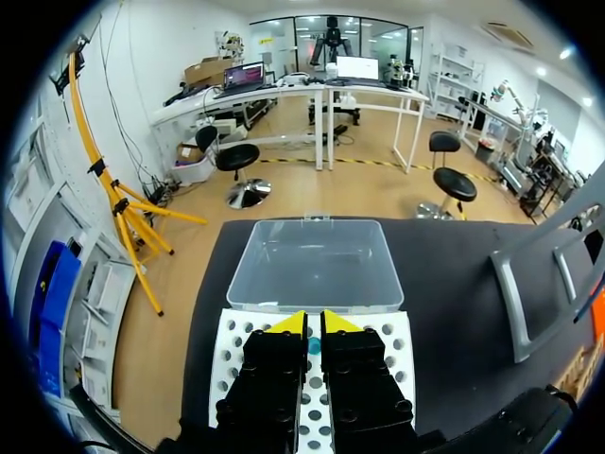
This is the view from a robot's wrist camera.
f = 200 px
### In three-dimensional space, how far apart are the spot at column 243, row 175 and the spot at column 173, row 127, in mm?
1333mm

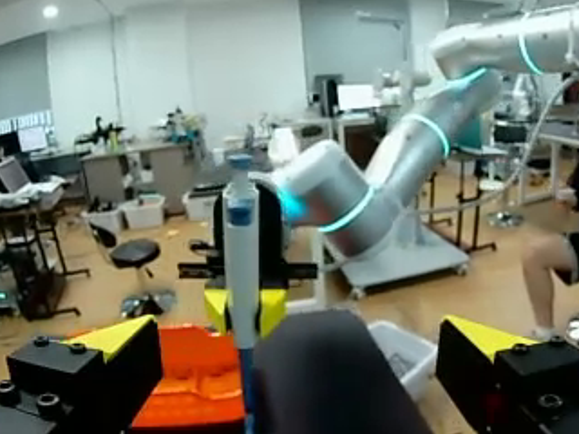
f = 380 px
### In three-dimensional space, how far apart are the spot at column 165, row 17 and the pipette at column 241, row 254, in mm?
5096mm

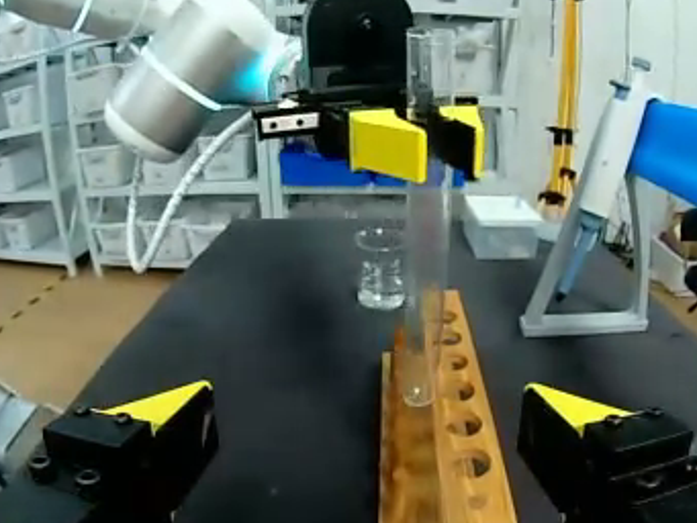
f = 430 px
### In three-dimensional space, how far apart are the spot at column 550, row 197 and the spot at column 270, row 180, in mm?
1289mm

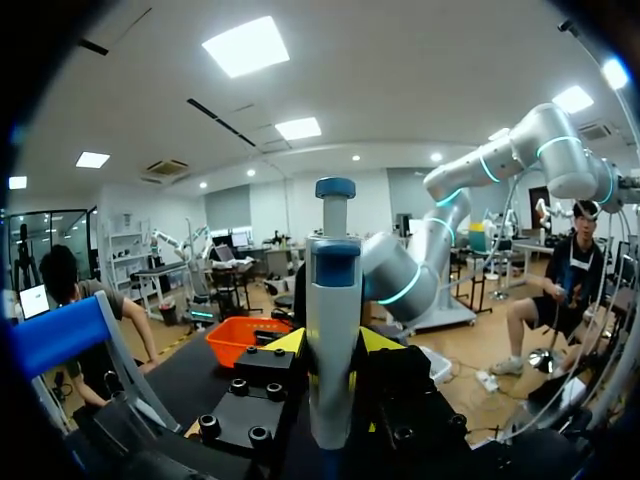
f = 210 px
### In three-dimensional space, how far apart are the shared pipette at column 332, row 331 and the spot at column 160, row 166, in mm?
4428mm

